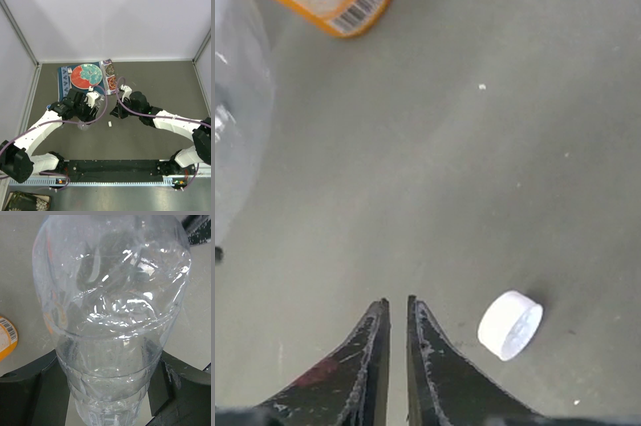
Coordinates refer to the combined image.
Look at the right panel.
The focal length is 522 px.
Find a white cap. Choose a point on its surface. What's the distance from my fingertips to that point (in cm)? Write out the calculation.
Where the fingertips would meet: pixel (398, 312), depth ~ 14.9 cm
White cap: pixel (510, 324), depth ~ 23.8 cm
Ahead = object depth - fingertip depth = 23.8 - 14.9 = 8.9 cm
Right of the fingertips ~ 4.9 cm
Down from the fingertips ~ 1.7 cm
Straight-line distance = sqrt(ahead**2 + right**2 + down**2) = sqrt(8.9**2 + 4.9**2 + 1.7**2) = 10.3 cm
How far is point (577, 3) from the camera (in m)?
0.260
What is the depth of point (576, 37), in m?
0.259
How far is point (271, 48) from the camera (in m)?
0.383
